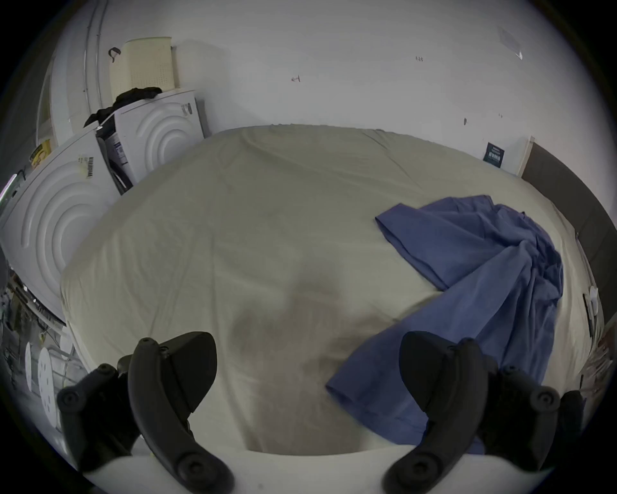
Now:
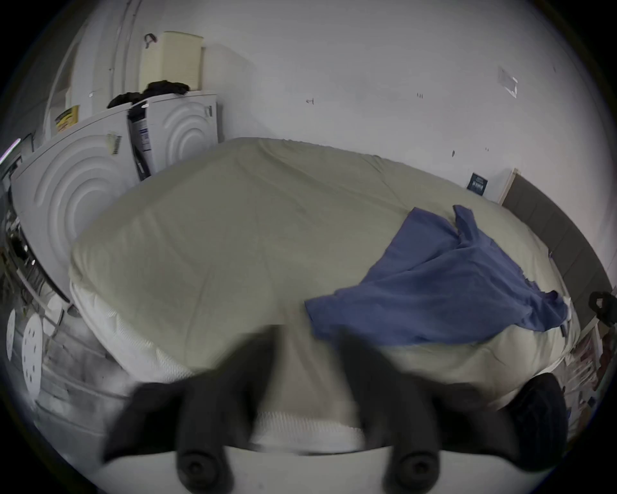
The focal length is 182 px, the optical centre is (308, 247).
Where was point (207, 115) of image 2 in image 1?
[186, 114]
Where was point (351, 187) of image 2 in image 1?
[345, 169]
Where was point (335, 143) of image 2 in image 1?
[331, 121]
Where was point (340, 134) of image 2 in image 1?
[335, 110]
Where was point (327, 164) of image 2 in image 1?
[317, 145]
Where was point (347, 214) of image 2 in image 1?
[336, 211]
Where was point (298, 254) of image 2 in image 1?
[254, 290]
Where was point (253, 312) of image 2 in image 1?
hidden
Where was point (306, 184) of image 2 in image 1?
[284, 174]
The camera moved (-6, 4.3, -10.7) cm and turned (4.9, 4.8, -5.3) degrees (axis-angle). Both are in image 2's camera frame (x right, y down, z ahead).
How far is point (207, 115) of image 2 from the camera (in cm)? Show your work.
In image 1: (186, 114)
Lens distortion: too large to triangulate
Estimated depth ≈ 79.2 cm
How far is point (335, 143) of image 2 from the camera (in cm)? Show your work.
In image 1: (331, 121)
Lens distortion: too large to triangulate
Estimated depth ≈ 102.5 cm
